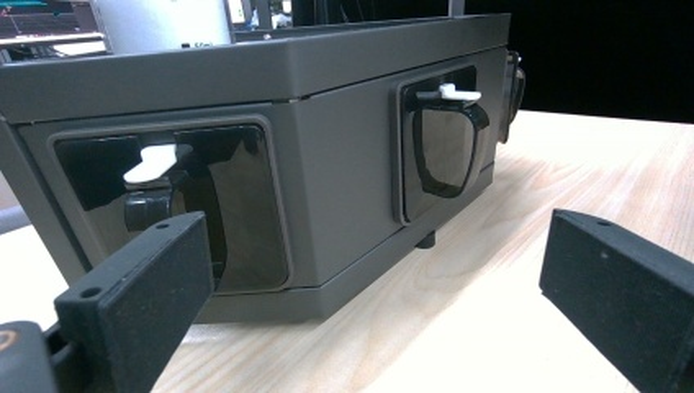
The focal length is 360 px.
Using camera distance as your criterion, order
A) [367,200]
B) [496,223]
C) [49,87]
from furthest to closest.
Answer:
1. [496,223]
2. [367,200]
3. [49,87]

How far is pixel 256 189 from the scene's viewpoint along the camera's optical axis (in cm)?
13.7

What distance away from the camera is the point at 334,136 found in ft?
0.474

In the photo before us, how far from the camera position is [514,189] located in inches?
11.77

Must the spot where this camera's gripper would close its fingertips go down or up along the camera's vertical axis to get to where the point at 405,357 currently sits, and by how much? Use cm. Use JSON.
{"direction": "down", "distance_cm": 6.5}

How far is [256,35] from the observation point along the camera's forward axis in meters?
0.334

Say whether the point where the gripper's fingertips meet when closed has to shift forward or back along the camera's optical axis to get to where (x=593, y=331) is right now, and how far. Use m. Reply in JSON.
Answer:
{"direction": "back", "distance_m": 0.033}

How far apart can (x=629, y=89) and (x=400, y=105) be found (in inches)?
29.91

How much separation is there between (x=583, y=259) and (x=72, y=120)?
0.165 metres

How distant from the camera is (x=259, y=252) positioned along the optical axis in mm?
151

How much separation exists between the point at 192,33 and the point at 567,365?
0.209 meters

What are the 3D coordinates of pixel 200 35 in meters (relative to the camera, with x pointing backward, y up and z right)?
(-0.149, 0.068, -0.061)

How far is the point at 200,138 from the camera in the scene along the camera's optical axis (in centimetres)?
12.8

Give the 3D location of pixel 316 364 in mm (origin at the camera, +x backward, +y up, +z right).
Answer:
(-157, -75, -13)

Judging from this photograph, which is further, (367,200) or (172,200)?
(367,200)

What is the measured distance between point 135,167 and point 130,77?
0.031 metres

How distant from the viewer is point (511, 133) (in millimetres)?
444

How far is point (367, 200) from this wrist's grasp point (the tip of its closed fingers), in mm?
60

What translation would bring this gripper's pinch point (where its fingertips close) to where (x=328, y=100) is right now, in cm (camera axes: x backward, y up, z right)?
(-2.4, 4.3, -1.7)

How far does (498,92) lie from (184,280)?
0.247m

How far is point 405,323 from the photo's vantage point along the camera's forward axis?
17.4cm

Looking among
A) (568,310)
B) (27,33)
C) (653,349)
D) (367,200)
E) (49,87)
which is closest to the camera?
(653,349)

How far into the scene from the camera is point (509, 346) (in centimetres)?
15.8

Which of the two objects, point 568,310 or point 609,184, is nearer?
point 568,310

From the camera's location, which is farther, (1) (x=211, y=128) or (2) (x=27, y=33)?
(2) (x=27, y=33)

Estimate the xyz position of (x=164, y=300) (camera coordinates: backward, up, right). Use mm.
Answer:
(-69, -21, -36)

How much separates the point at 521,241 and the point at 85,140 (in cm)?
23.7
